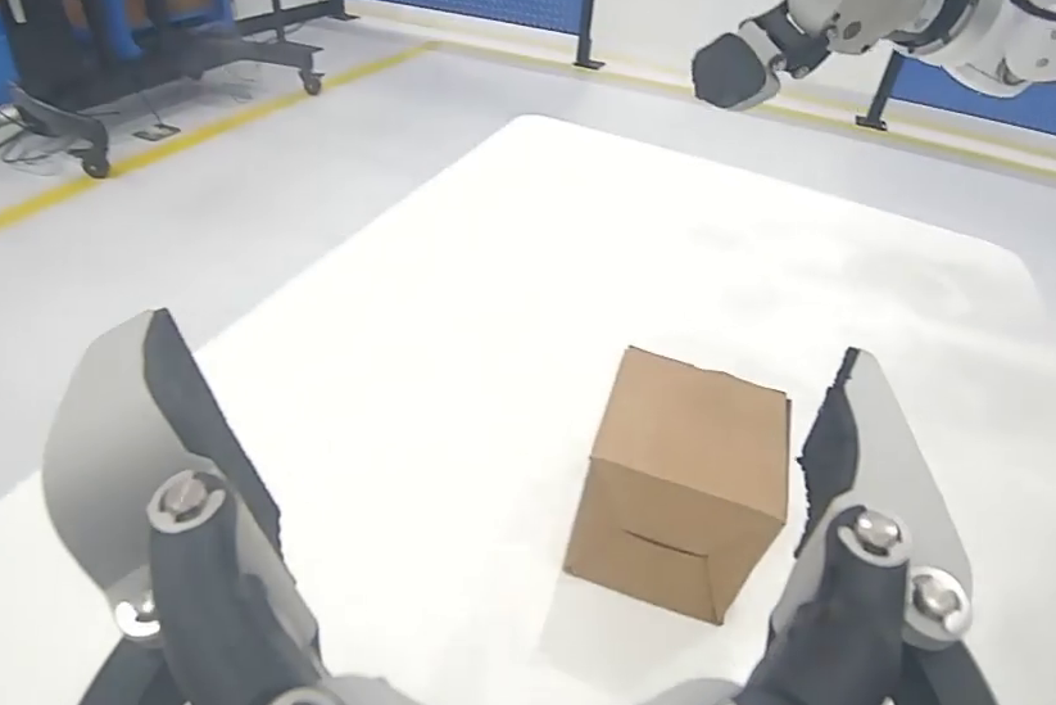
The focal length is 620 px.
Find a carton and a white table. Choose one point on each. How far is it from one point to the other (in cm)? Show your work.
Carton: pixel (683, 489), depth ≈ 23.5 cm
White table: pixel (906, 307), depth ≈ 53.1 cm
Difference across the image ≈ 28.1 cm
Depth difference = 53.1 − 23.5 = 29.6 cm
Total distance = √(difference across the image² + depth difference²) = √(28.1² + 29.6²) = 40.8 cm
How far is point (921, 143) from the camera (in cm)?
273.0
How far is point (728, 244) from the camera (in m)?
0.577
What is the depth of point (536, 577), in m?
0.287
